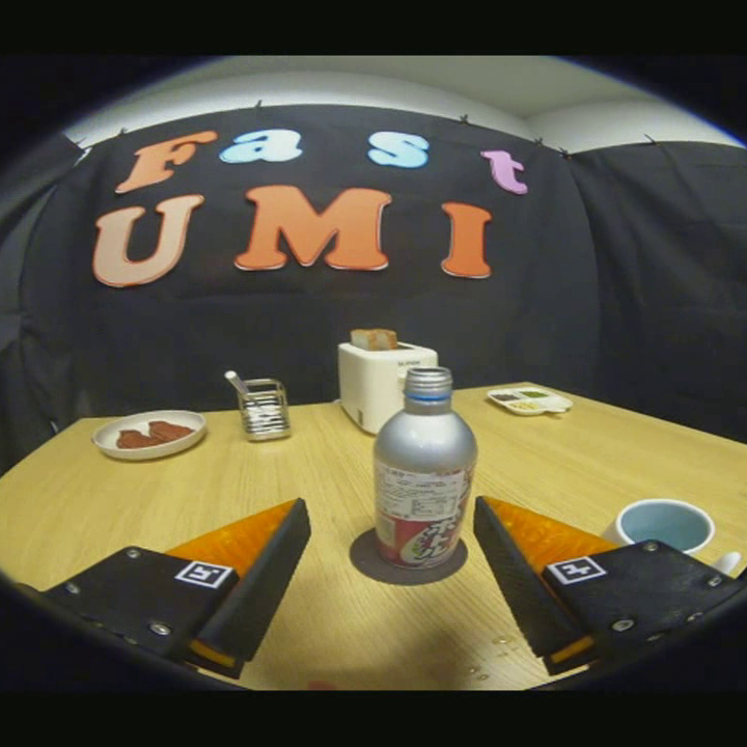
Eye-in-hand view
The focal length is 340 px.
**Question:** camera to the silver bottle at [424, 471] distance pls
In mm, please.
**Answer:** 190 millimeters

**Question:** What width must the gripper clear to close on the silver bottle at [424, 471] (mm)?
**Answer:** 61 millimeters

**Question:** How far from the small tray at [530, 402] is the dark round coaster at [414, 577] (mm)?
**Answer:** 503 millimeters

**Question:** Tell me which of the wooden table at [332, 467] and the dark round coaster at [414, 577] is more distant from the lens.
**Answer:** The wooden table

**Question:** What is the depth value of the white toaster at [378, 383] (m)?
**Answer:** 0.485 meters

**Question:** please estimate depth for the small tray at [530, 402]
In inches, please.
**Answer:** 24.5 inches

